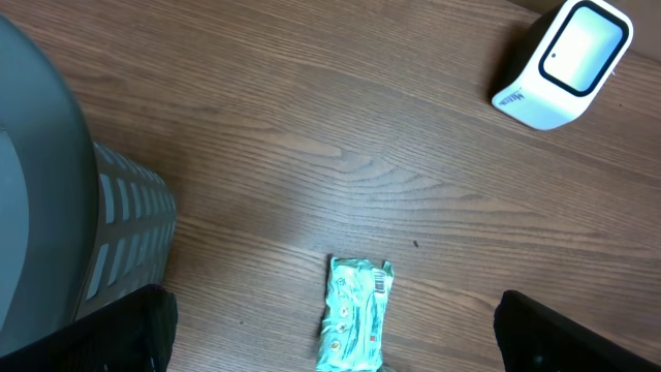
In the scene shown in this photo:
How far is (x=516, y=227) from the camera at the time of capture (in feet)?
1.409

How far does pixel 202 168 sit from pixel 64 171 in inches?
10.73

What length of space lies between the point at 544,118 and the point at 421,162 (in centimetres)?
15.5

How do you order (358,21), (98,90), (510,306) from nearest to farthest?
(510,306) → (98,90) → (358,21)

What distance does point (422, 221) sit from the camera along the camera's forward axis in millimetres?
410

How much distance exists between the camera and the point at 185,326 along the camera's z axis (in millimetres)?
364

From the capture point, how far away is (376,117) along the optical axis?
405 mm

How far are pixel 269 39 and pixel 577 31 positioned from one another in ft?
1.108

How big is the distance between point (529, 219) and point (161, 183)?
43.8 centimetres

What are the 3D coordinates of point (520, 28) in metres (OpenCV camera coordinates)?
(0.248, -0.209, 0.439)

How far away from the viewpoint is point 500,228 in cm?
42.6

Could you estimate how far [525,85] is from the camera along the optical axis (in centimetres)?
36.6

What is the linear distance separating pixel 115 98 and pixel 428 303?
428 millimetres

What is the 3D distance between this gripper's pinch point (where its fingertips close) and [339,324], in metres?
0.296

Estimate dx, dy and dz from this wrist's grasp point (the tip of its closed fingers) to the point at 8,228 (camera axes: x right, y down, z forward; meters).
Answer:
(-0.150, -0.014, 0.060)

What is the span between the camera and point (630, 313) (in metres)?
0.452

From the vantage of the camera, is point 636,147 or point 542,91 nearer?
point 542,91

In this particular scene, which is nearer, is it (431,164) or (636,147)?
(431,164)

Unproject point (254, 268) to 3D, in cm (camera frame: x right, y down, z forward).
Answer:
(-8.8, 9.1, 37.7)

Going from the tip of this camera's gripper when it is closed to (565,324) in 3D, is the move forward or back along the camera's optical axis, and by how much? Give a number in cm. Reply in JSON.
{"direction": "back", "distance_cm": 2.3}

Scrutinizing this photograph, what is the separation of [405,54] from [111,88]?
340mm

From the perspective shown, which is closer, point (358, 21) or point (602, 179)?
point (358, 21)

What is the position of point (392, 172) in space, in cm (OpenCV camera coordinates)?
(7.3, -1.8, 40.6)

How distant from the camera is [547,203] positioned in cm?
43.8

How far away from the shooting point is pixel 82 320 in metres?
0.069

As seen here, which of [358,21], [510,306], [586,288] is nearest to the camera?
[510,306]

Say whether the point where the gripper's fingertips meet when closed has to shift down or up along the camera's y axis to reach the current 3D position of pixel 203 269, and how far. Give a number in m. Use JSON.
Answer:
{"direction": "down", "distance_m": 0.057}
